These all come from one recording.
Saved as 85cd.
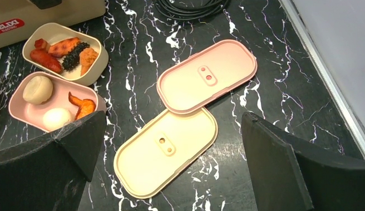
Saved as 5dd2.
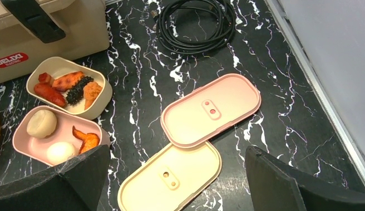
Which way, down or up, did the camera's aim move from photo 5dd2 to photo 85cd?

Down

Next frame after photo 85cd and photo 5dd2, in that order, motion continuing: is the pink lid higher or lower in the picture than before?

Lower

